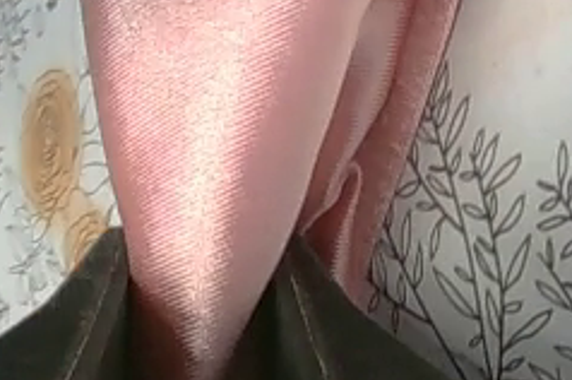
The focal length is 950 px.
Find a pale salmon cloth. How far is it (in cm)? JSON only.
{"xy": [265, 44], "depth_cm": 11.3}
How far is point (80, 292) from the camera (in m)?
0.113
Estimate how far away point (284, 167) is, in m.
0.117
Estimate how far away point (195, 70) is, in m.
0.117
